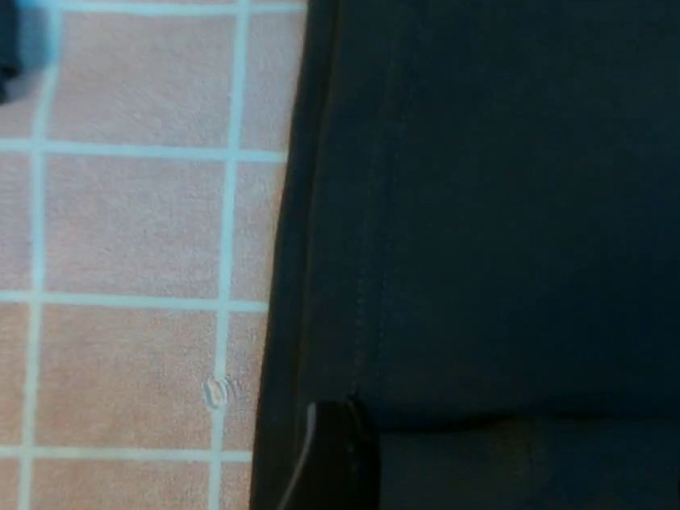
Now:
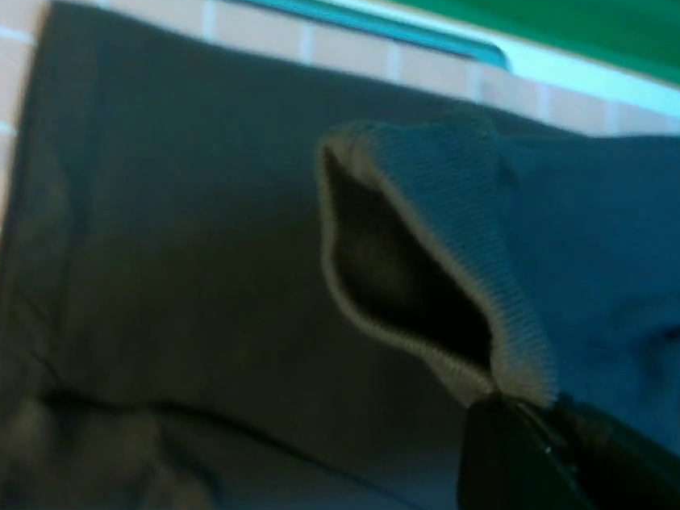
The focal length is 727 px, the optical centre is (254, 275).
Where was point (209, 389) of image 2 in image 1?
[654, 105]
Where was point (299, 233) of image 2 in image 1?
out of view
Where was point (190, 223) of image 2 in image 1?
out of view
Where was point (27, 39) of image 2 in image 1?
out of view
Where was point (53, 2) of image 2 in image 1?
out of view
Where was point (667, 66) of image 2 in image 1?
out of view
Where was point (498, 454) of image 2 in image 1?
on the gripper
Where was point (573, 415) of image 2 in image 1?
on the gripper
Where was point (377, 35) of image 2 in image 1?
out of view
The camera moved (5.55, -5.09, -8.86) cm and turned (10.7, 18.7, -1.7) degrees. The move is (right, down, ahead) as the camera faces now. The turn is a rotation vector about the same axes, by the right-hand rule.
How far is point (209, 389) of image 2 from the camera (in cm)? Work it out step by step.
In image 1: (654, 105)
Lens distortion: small
With the camera's turn undone = (654, 105) rotated by (-10.7, -18.7, 1.7) degrees = (380, 263)
Shift in x = 380 - 209 = 171 px
Pixels from centre = 380 - 254 = 126 px
Depth = (focal length * move right - pixels from centre * move ahead) / shift = (727 * 5.55 - 126 * (-8.86)) / 171 = (4034.85 - (-1116.36)) / 171 = 5151.21 / 171 = 30.1 cm
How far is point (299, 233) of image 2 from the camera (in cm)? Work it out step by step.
In image 1: out of view, so can't triangulate
Depth: about 32.3 cm
